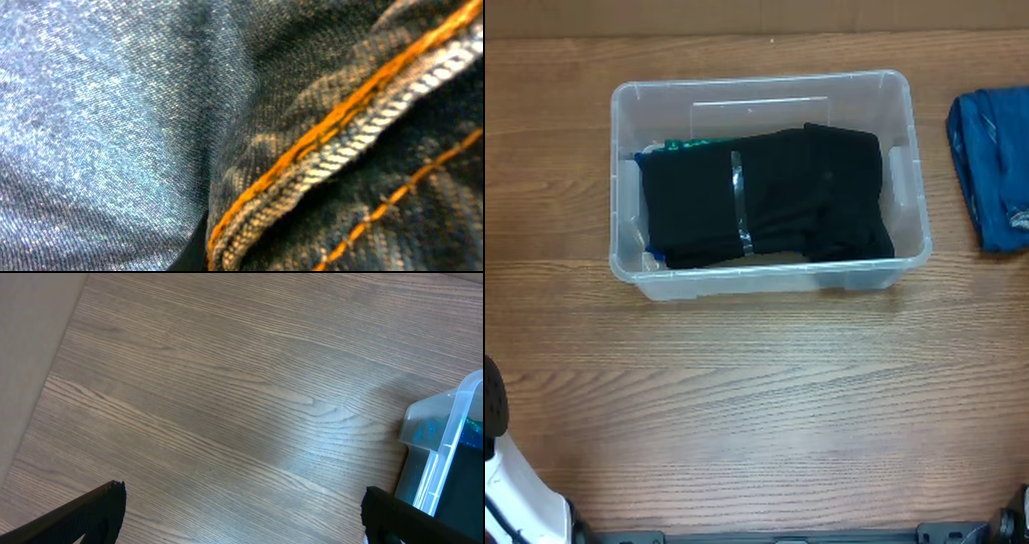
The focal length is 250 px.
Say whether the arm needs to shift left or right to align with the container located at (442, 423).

right

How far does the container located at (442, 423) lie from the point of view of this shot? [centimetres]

26.6 centimeters

